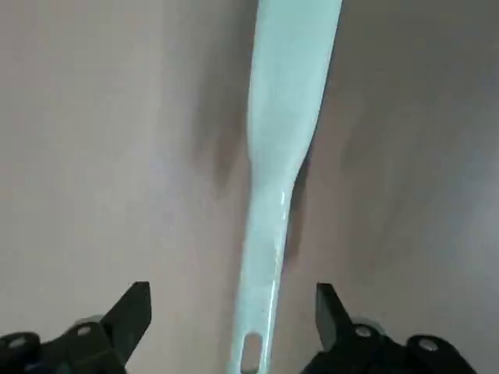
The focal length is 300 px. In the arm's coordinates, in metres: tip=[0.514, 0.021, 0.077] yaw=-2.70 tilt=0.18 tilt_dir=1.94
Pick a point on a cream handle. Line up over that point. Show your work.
Cream handle: at (269, 202)
Going straight down, the gripper lands at: (242, 229)
Offset right in the picture ≈ 0.019 m
Offset up in the picture ≈ 0.031 m
Picture right, in the arm's axes = (cos(yaw), sin(yaw)) = (cos(-2.70), sin(-2.70)) = (-0.904, -0.427)
Picture up, in the arm's axes = (-sin(yaw), cos(yaw)) = (0.427, -0.904)
Move = offset right × picture right + offset up × picture up = 0.019 × (-0.904, -0.427) + 0.031 × (0.427, -0.904) = (-0.004, -0.036) m
Target = tip + move = (0.514, 0.021) + (-0.004, -0.036) = (0.510, -0.015) m
Length of the move = √((-0.004)² + (-0.036)²) = 0.036 m
Lined up already (within 0.02 m)? 0.036 ≥ 0.02, so no
